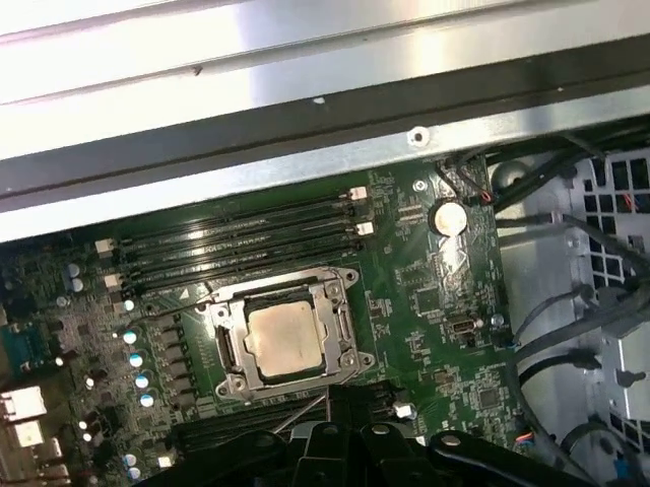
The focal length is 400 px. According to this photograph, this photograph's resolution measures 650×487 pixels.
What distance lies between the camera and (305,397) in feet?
0.853

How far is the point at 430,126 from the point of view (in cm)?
9.7

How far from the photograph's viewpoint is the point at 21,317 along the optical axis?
0.245 metres

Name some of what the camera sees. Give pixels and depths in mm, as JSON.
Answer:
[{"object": "thin metal lever", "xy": [306, 411], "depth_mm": 260}]

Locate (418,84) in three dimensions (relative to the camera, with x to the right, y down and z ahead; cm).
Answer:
(2.3, -3.9, 9.5)

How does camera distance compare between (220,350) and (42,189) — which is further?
(220,350)

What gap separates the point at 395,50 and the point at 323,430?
0.241 metres

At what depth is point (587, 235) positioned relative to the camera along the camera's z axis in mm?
264

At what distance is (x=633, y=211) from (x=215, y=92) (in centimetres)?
26.0

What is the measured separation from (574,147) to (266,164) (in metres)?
0.239

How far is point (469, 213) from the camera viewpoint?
0.830ft

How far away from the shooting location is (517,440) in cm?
25.4

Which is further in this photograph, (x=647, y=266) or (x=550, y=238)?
(x=550, y=238)

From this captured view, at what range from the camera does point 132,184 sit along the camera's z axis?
9.5 centimetres

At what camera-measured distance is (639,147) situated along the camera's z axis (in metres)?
0.235

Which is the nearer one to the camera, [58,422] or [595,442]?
[58,422]

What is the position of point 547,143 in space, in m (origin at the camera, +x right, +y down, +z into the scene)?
(0.149, -0.070, 0.264)

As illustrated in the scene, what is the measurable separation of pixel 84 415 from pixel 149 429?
0.041 meters
